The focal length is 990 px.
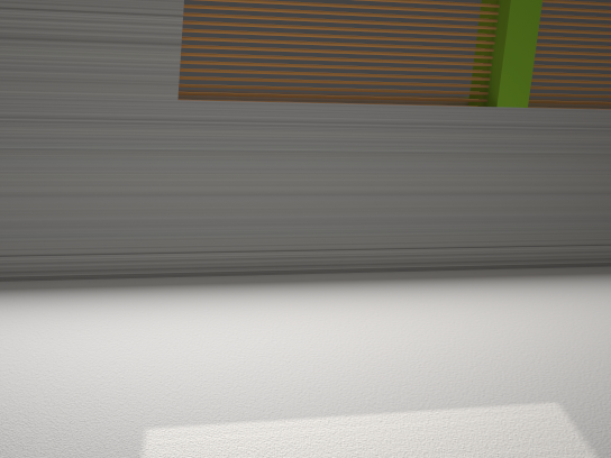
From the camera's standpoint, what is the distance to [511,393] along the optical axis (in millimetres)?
3041

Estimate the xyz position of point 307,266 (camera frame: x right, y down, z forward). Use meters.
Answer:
(0.00, 0.14, 3.84)

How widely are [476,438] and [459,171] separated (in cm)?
143

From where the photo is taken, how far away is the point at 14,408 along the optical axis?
261cm

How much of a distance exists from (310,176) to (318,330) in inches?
26.0

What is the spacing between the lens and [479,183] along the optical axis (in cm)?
399

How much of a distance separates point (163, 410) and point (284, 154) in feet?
4.18

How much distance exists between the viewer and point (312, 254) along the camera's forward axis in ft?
12.6

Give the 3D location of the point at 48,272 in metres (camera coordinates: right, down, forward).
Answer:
(-0.91, 0.16, 3.49)

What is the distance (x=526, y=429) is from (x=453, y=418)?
194 mm

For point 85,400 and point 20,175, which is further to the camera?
point 20,175

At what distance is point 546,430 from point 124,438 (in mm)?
1149

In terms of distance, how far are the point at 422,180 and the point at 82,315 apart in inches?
56.5

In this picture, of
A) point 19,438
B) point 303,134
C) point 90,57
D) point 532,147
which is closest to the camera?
point 19,438

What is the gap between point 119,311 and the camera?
3.30m

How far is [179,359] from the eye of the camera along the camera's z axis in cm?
300

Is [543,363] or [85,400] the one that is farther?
[543,363]

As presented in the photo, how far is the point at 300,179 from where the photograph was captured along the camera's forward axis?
12.2ft

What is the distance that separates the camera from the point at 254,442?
2.59 metres

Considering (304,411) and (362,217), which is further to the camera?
(362,217)

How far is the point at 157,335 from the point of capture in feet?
10.4

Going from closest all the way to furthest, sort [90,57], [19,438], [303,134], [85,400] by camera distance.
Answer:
[19,438] < [85,400] < [90,57] < [303,134]

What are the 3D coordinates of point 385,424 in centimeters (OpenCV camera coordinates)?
(21, 52, 276)
